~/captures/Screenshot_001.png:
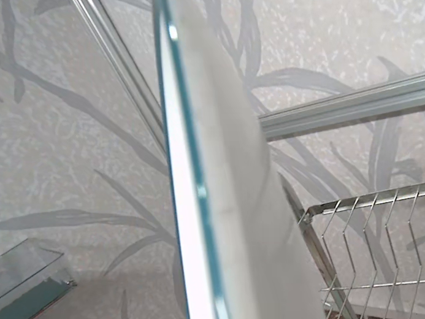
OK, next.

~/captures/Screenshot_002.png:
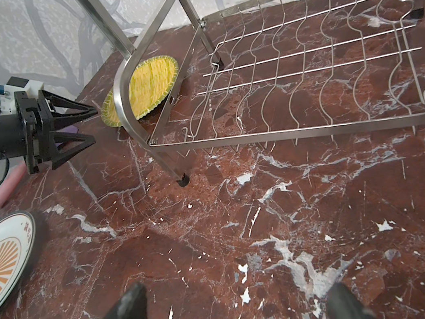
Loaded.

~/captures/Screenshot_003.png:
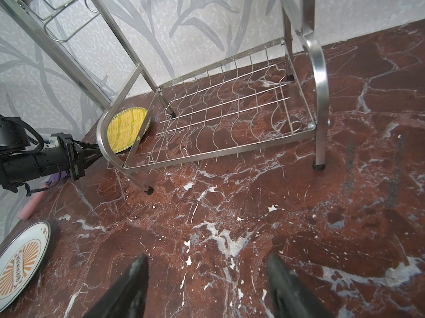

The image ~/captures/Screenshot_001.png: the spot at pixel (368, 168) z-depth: 24.5 inches
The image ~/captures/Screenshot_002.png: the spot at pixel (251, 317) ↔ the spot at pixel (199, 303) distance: 2.3 inches
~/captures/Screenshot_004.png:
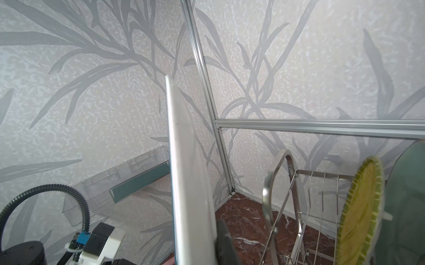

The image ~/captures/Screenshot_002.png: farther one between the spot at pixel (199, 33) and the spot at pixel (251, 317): the spot at pixel (199, 33)
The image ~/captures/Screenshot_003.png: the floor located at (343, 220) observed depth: 8.9 inches
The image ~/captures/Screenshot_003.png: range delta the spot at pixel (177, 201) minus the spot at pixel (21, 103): -9.7 inches
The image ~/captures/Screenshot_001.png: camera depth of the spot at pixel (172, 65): 3.1 inches
